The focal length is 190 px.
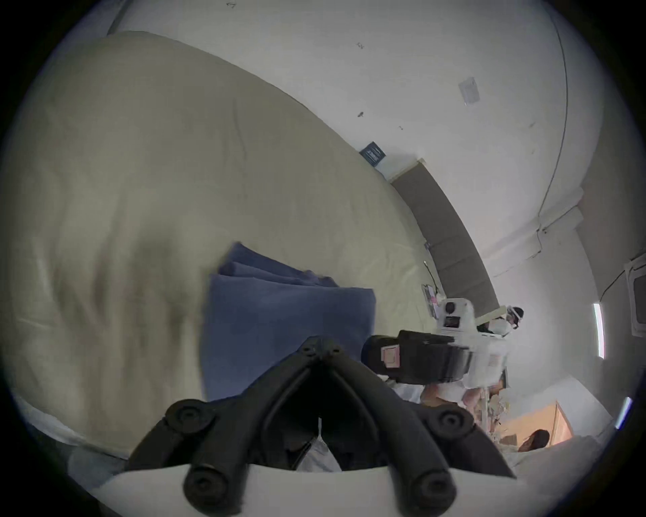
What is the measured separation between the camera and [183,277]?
0.468ft

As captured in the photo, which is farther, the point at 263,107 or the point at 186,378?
the point at 263,107

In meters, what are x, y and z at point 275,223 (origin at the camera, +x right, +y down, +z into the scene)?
(-0.068, -0.050, 0.260)

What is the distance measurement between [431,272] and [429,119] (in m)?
1.041

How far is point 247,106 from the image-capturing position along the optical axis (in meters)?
0.349

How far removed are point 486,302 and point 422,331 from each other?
0.583 metres

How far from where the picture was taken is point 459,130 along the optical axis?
0.996 metres

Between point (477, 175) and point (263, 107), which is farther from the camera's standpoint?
point (477, 175)

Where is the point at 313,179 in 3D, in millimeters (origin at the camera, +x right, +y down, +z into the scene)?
(-23, -178, 402)

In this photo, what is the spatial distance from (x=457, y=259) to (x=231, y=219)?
1.114 m

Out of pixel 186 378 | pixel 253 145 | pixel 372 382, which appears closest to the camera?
pixel 372 382

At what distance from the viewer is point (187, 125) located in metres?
0.196

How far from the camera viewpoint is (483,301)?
758 mm

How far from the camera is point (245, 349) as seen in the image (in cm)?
15.6

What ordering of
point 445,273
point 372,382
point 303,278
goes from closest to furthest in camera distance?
point 372,382, point 303,278, point 445,273

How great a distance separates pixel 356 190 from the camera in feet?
1.943

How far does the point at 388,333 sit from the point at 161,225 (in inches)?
16.56

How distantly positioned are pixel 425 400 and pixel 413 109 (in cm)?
140.7

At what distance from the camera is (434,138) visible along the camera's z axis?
3.529ft

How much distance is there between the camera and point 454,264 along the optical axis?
915 mm

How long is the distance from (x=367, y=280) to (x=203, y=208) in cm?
32.6

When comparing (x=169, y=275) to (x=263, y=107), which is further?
(x=263, y=107)

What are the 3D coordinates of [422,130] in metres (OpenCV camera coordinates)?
(0.697, -0.905, 1.025)
